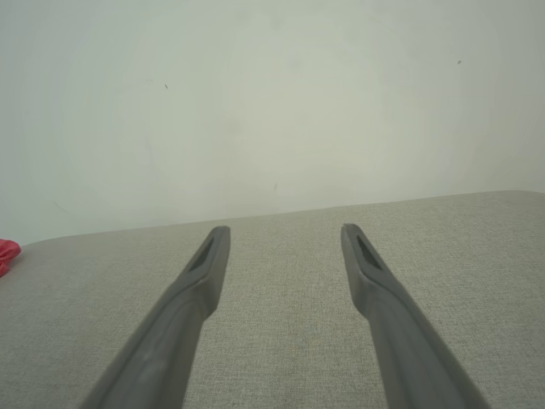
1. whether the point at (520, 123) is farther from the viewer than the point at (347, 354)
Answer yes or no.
Yes.
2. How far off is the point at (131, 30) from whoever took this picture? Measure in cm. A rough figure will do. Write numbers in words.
Fifty-nine centimetres.
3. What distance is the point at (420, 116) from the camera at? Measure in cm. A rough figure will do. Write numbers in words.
Fifty-four centimetres.
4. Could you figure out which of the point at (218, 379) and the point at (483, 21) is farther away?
The point at (483, 21).
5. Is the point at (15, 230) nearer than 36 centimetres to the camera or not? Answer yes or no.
No.
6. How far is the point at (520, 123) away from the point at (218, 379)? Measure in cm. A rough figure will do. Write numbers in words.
Sixty-eight centimetres.
